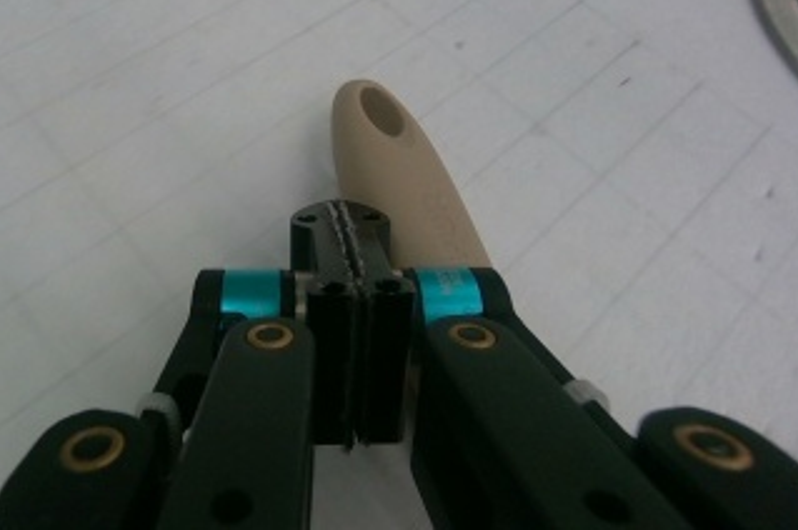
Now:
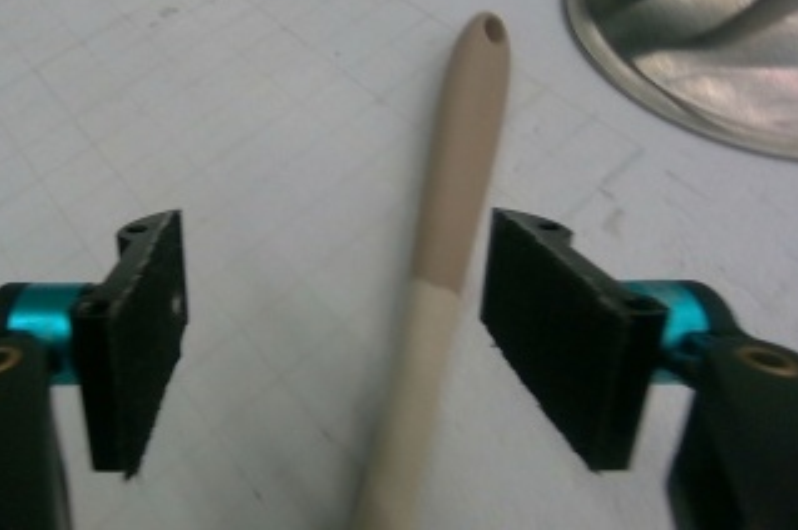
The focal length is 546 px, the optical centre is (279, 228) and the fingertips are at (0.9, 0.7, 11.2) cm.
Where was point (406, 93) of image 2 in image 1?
[579, 120]
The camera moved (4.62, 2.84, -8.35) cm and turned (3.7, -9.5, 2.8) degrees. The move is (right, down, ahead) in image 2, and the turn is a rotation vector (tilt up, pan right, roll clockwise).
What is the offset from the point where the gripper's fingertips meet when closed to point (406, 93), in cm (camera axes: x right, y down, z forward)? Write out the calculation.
Same point in image 1: (579, 120)
Lens distortion: small
Corrected for the turn = (579, 120) rotated by (-3.7, 9.5, -2.8) degrees = (699, 128)
Shift in x = 699 − 406 = 293 px
Pixels from centre = 699 − 279 = 420 px
Depth = (focal length × move right − pixels from centre × move ahead) ÷ shift = (546 × 4.62 − 420 × (-8.35)) ÷ 293 = (2522.52 − (-3507)) ÷ 293 = 6029.52 ÷ 293 = 20.6 cm
Right of the camera = (x − centre x) × depth ÷ focal length = (406 − 279) × 20.6 ÷ 546 = 4.8 cm
Down from the camera = (y − centre y) × depth ÷ focal length = (93 − 228) × 20.6 ÷ 546 = -5.1 cm
Offset = (right, down, depth) − fingertips = (4.8, -5.1, 20.6) − (0.9, 0.7, 11.2) = (3.9, -5.8, 9.4) cm
Between the fingers? no
